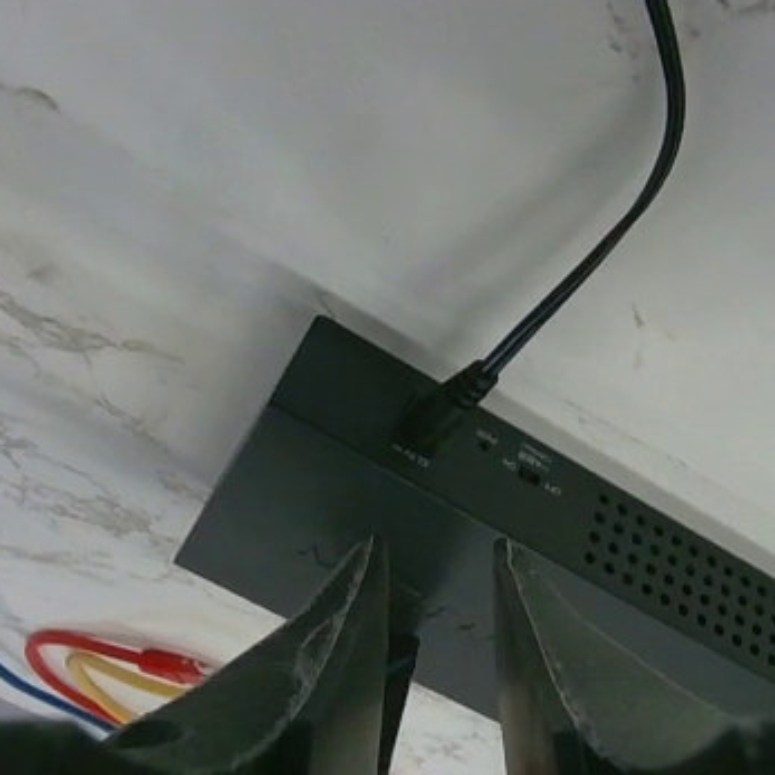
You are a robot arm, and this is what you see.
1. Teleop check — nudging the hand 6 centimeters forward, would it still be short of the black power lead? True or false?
False
